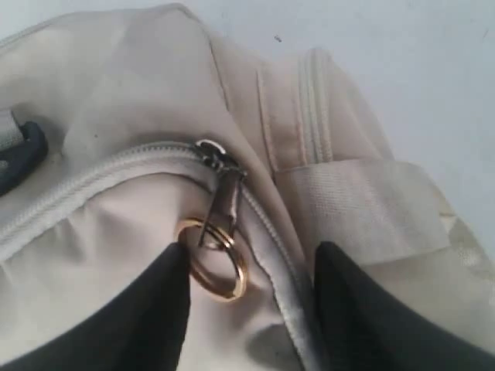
(1) What's the left/right, up/down, in/out move that gets the jaws onto the webbing handle seen at (363, 209)?
(A) 40 mm right / 11 mm up / 20 mm forward
(B) 40 mm left / 11 mm up / 20 mm forward
Solution: A
